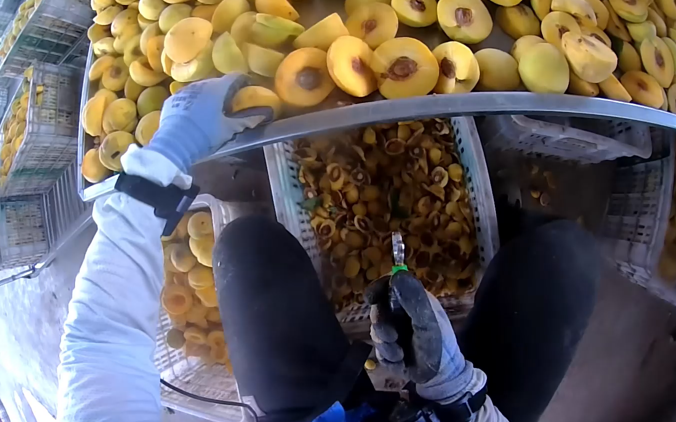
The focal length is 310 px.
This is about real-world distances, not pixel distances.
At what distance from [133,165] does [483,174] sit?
458 mm

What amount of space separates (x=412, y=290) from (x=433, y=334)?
0.045 m

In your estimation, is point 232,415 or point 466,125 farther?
point 232,415

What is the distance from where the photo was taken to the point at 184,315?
70.7 cm

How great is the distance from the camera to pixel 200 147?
281mm

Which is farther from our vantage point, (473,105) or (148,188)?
(473,105)

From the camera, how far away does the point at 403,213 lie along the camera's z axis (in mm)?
573

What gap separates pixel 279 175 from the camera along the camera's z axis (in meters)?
0.525

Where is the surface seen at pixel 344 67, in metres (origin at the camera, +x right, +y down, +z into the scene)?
(0.011, -0.158, 0.311)

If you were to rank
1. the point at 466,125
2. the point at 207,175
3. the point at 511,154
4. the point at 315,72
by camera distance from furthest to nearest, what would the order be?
the point at 207,175, the point at 511,154, the point at 466,125, the point at 315,72

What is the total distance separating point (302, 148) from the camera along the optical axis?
1.958 feet

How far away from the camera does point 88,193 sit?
0.415 metres

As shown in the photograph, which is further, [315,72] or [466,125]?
[466,125]

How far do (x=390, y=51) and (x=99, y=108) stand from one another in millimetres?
467

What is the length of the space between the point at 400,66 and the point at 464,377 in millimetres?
325

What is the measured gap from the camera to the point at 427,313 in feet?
0.832

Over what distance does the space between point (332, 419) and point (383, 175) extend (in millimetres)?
449

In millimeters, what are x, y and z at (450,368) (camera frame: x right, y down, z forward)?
(111, 143, 250)

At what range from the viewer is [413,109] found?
0.295 metres

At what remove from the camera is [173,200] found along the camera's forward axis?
286mm

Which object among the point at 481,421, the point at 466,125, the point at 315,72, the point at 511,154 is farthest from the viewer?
the point at 511,154

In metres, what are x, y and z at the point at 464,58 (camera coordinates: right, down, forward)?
(0.136, -0.164, 0.276)

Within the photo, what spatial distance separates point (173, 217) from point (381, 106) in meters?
0.253
